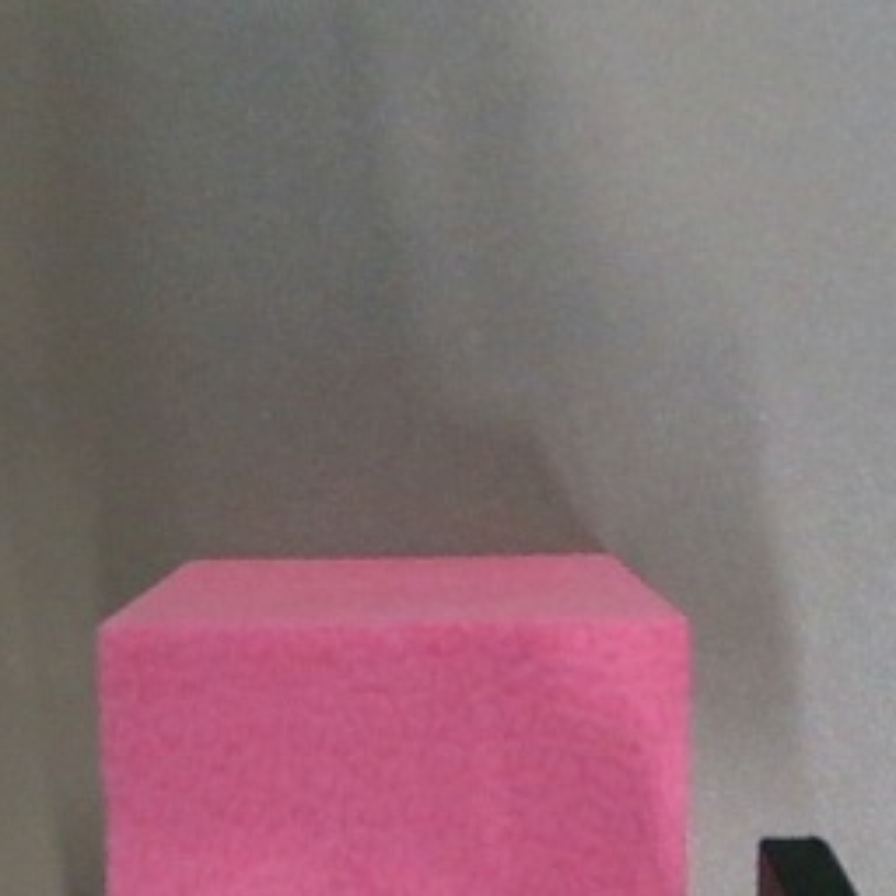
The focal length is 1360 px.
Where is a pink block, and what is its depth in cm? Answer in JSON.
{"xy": [393, 782], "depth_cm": 13.5}
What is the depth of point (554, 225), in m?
0.197
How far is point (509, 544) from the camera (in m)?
0.196
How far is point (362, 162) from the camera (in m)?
0.201
